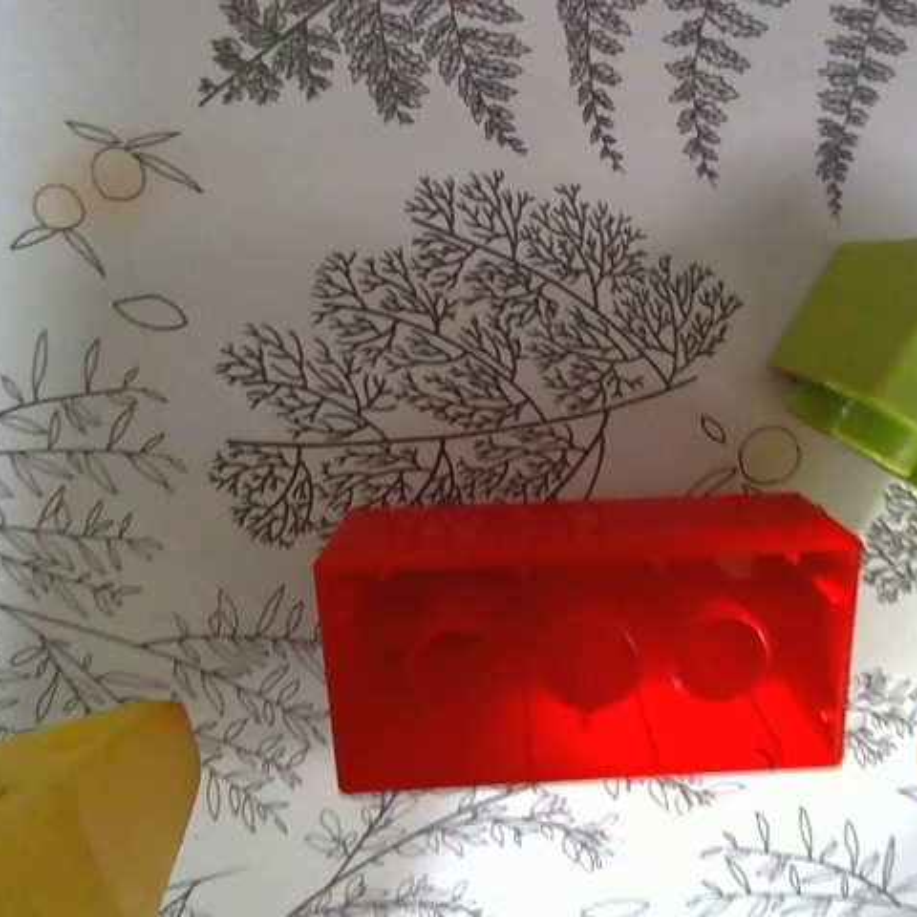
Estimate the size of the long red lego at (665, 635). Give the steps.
Real size ~ 6.4 cm
Edge pixels: (325, 652), (853, 626)
Size in pixels = sqrt((853 - 325)**2 + (652 - 626)**2) = 529 px
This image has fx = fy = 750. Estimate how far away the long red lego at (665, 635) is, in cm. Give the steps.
Distance from the camera = focal length * real size / size in pixels = 750 * 6.4 / 529 = 9.1 cm
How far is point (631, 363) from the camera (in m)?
0.103
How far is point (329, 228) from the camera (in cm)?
9.7
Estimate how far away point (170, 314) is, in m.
0.099
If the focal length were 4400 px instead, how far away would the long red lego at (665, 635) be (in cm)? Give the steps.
Distance from the camera = focal length * real size / size in pixels = 4400 * 6.4 / 529 = 53.2 cm
